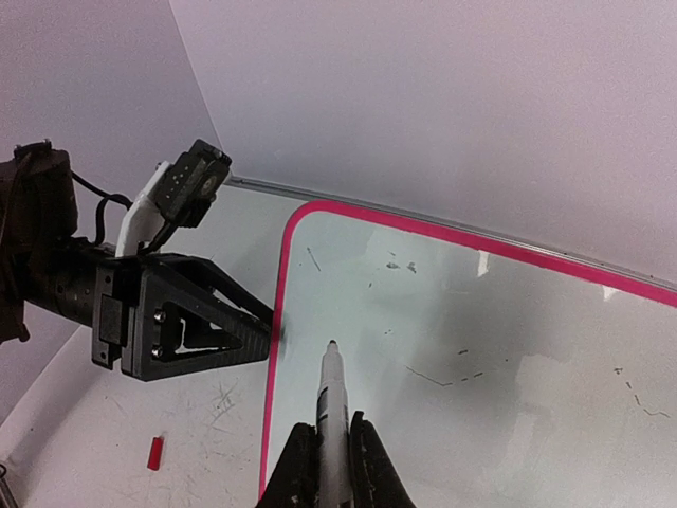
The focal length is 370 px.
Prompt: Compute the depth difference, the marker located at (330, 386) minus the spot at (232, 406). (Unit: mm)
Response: Approximately -277 mm.

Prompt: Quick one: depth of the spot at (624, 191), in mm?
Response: About 364 mm from the camera.

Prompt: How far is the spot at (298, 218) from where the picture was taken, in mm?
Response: 194 mm from the camera.

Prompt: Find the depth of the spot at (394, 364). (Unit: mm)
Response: Roughly 175 mm.

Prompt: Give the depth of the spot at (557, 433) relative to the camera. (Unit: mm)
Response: It's 134 mm away.

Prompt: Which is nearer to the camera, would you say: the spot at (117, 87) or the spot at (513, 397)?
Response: Closer: the spot at (513, 397)

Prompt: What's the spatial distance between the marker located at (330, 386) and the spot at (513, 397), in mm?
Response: Close to 93 mm.

